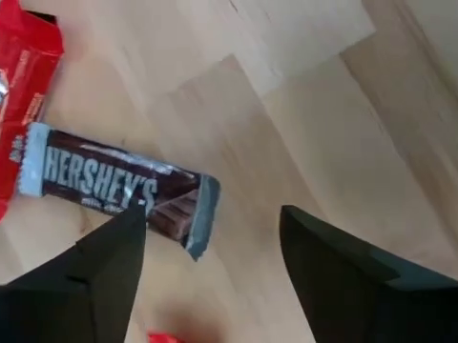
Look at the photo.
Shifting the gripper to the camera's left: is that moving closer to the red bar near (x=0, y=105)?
yes
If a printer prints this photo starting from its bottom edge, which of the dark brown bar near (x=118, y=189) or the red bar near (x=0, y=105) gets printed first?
the dark brown bar
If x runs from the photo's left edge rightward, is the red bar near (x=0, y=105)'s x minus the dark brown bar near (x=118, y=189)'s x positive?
no
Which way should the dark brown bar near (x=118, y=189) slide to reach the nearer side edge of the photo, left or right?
left
